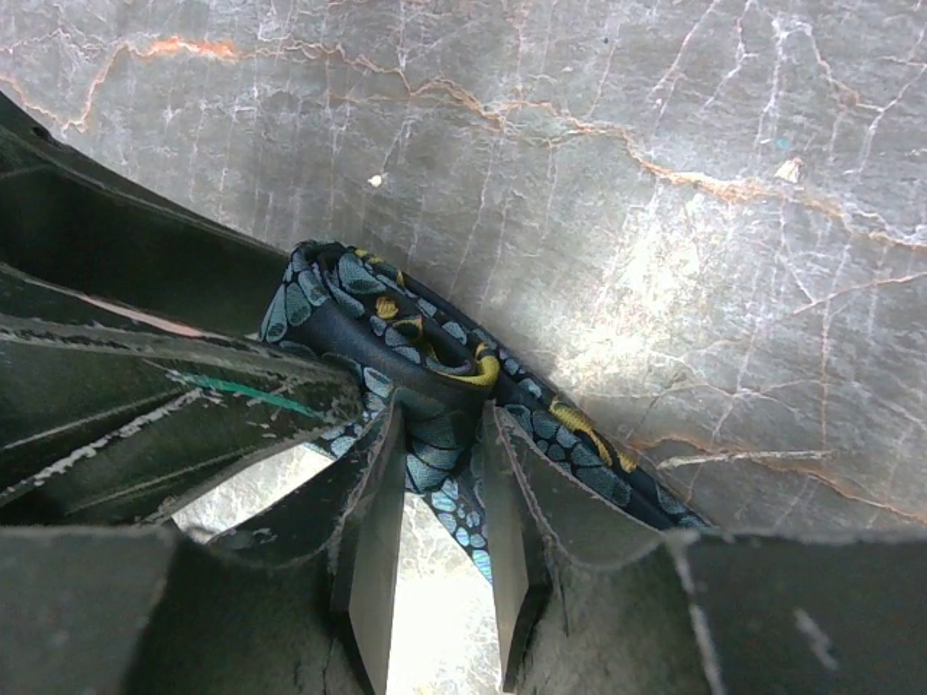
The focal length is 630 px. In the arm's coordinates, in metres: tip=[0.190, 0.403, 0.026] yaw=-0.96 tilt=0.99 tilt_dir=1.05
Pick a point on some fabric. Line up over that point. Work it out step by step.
Fabric: at (357, 317)
Spot straight below the gripper: (443, 419)
Offset right in the image ≈ -0.016 m
Offset up in the image ≈ 0.024 m
Image right, in the arm's axes = (cos(yaw), sin(yaw)) = (cos(-0.96), sin(-0.96)) = (0.574, -0.819)
Image up, in the arm's axes = (-sin(yaw), cos(yaw)) = (0.819, 0.574)
Move = offset right × image right + offset up × image up = -0.016 × (0.574, -0.819) + 0.024 × (0.819, 0.574) = (0.010, 0.027) m
New position = tip + move = (0.190, 0.403) + (0.010, 0.027) = (0.200, 0.430) m
Distance to move = √(0.010² + 0.027²) = 0.029 m
Lined up before moving (within 0.02 m)? 0.029 ≥ 0.02, so no
